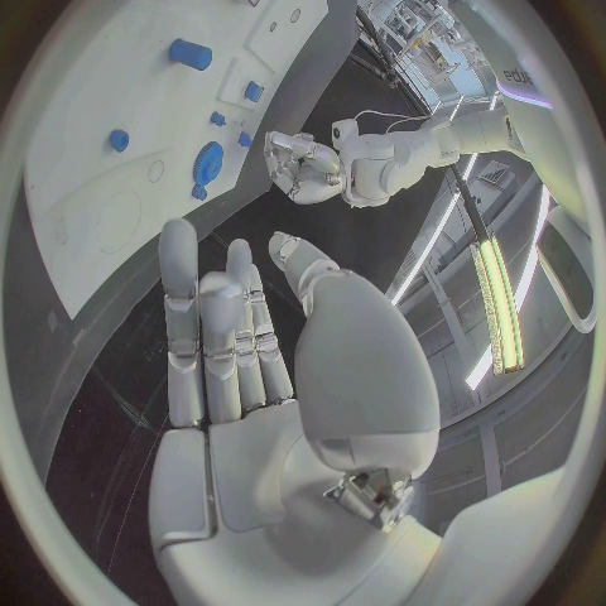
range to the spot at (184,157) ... 163 mm.
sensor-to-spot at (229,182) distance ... 335 mm.
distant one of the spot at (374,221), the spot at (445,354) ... The spot at (445,354).
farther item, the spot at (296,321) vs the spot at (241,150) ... The spot at (296,321).
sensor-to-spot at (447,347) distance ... 2016 mm.
